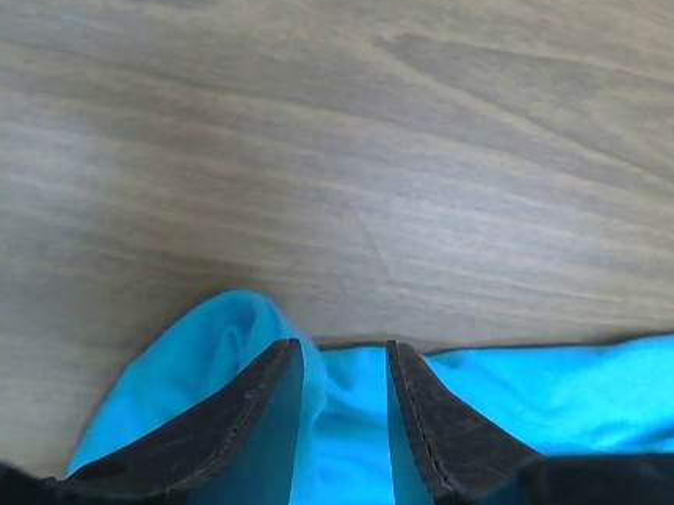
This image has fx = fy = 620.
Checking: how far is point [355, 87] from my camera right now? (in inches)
Around 8 inches
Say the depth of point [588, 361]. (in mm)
Around 227 millimetres
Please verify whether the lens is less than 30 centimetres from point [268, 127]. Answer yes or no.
Yes
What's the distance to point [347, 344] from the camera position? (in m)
Around 0.21 metres
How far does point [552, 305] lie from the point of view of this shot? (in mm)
Around 226 millimetres
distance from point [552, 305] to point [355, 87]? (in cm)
Around 11 centimetres
